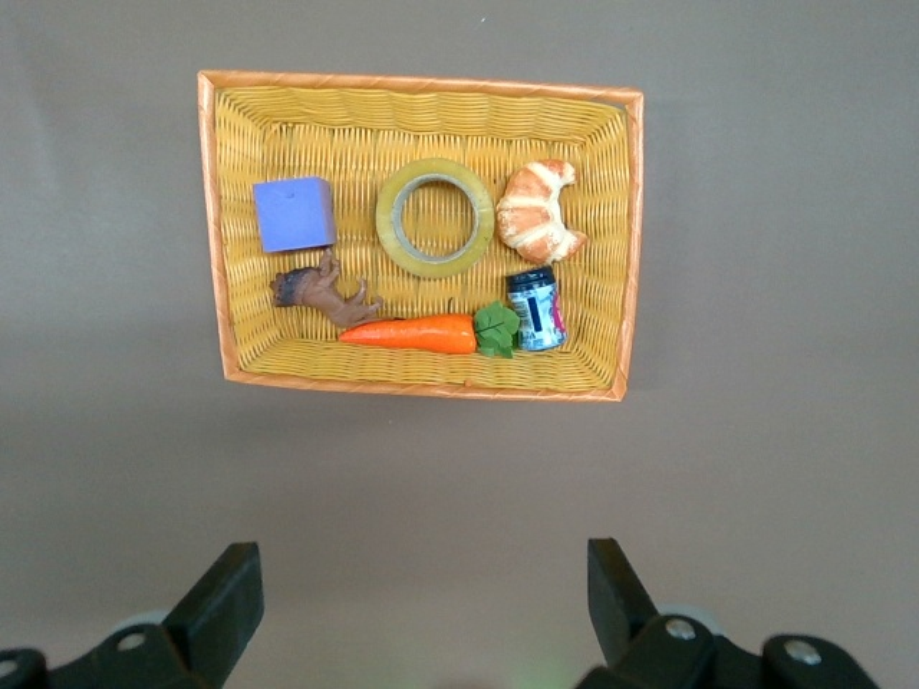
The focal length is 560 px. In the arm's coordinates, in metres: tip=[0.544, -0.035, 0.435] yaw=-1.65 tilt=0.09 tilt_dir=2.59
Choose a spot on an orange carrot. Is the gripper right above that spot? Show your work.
Orange carrot: pixel (448, 333)
Where the gripper would land: (465, 326)
Gap right in the image ≈ -0.016 m
Gap up in the image ≈ -0.007 m
Image right, in the arm's axes = (cos(yaw), sin(yaw)) = (cos(-1.65), sin(-1.65)) = (-0.079, -0.997)
Image up, in the arm's axes = (-sin(yaw), cos(yaw)) = (0.997, -0.079)
Move = gap right × image right + gap up × image up = -0.016 × (-0.079, -0.997) + (-0.007) × (0.997, -0.079) = (-0.006, 0.017) m
Goal = tip + move = (0.544, -0.035) + (-0.006, 0.017) = (0.538, -0.018) m
Distance to move = √((-0.006)² + 0.017²) = 0.018 m
Lined up (within 0.02 m)? 0.018 < 0.02, so yes
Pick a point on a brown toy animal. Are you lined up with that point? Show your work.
Brown toy animal: pixel (305, 286)
Where the gripper would land: (465, 326)
Gap right in the image ≈ -0.159 m
Gap up in the image ≈ 0.042 m
Image right, in the arm's axes = (cos(yaw), sin(yaw)) = (cos(-1.65), sin(-1.65)) = (-0.079, -0.997)
Image up, in the arm's axes = (-sin(yaw), cos(yaw)) = (0.997, -0.079)
Move = gap right × image right + gap up × image up = -0.159 × (-0.079, -0.997) + 0.042 × (0.997, -0.079) = (0.054, 0.155) m
Goal = tip + move = (0.544, -0.035) + (0.054, 0.155) = (0.598, 0.120) m
Distance to move = √(0.054² + 0.155²) = 0.164 m
Lined up (within 0.02 m)? 0.164 ≥ 0.02, so no
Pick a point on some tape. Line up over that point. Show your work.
Tape: pixel (425, 171)
Where the gripper would land: (465, 326)
Gap right in the image ≈ -0.035 m
Gap up in the image ≈ 0.150 m
Image right, in the arm's axes = (cos(yaw), sin(yaw)) = (cos(-1.65), sin(-1.65)) = (-0.079, -0.997)
Image up, in the arm's axes = (-sin(yaw), cos(yaw)) = (0.997, -0.079)
Move = gap right × image right + gap up × image up = -0.035 × (-0.079, -0.997) + 0.150 × (0.997, -0.079) = (0.152, 0.023) m
Goal = tip + move = (0.544, -0.035) + (0.152, 0.023) = (0.696, -0.012) m
Distance to move = √(0.152² + 0.023²) = 0.154 m
Lined up already (within 0.02 m)? 0.154 ≥ 0.02, so no
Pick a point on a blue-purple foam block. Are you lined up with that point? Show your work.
Blue-purple foam block: pixel (292, 207)
Where the gripper would land: (465, 326)
Gap right in the image ≈ -0.156 m
Gap up in the image ≈ 0.117 m
Image right, in the arm's axes = (cos(yaw), sin(yaw)) = (cos(-1.65), sin(-1.65)) = (-0.079, -0.997)
Image up, in the arm's axes = (-sin(yaw), cos(yaw)) = (0.997, -0.079)
Move = gap right × image right + gap up × image up = -0.156 × (-0.079, -0.997) + 0.117 × (0.997, -0.079) = (0.129, 0.146) m
Goal = tip + move = (0.544, -0.035) + (0.129, 0.146) = (0.673, 0.111) m
Distance to move = √(0.129² + 0.146²) = 0.195 m
Lined up (within 0.02 m)? 0.195 ≥ 0.02, so no
